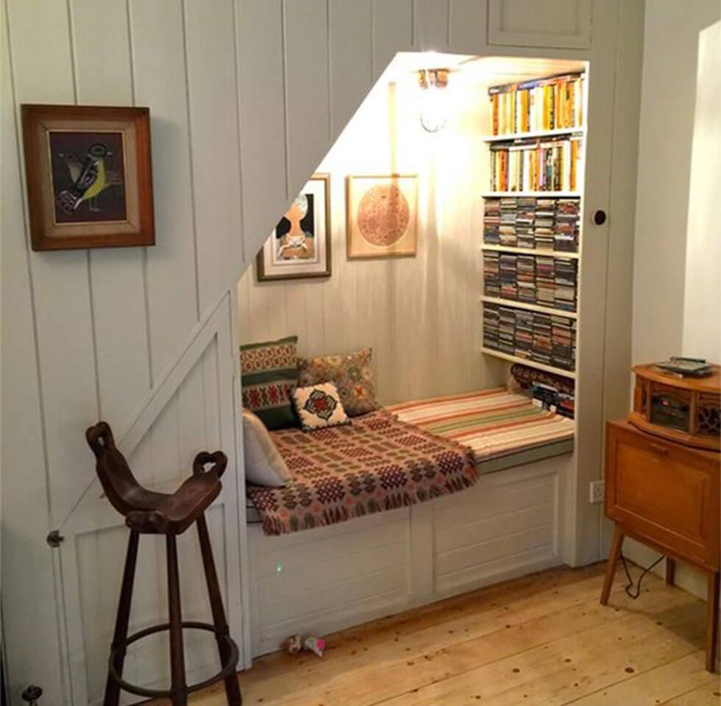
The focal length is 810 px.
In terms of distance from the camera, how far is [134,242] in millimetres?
2455

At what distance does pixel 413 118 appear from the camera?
378 cm

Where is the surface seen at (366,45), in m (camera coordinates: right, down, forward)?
(0.02, -1.04, 2.74)

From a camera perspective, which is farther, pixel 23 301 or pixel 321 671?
pixel 321 671

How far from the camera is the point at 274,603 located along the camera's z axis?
296 centimetres

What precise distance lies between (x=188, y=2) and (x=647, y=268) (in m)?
2.10

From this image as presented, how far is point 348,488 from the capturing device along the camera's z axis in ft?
9.59

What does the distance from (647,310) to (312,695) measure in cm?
204

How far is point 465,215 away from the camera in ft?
13.1

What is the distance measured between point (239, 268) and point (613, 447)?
1.59m

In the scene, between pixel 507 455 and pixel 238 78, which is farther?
pixel 507 455

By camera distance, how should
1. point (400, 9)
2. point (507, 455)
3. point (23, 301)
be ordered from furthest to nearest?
1. point (507, 455)
2. point (400, 9)
3. point (23, 301)

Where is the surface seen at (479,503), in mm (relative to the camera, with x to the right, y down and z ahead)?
(490, 621, 3348)

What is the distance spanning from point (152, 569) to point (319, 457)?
77 centimetres

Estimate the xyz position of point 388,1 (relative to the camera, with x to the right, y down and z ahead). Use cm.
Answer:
(9, -120, 276)

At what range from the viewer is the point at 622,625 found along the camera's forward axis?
3.12 metres

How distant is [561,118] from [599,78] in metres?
0.25

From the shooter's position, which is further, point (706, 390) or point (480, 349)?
point (480, 349)

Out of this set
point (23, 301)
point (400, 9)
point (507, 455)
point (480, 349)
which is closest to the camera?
point (23, 301)

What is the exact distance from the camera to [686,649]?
2959 mm

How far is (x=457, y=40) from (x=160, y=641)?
234 centimetres

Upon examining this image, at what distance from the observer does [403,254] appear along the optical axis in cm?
388

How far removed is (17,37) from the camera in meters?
2.24
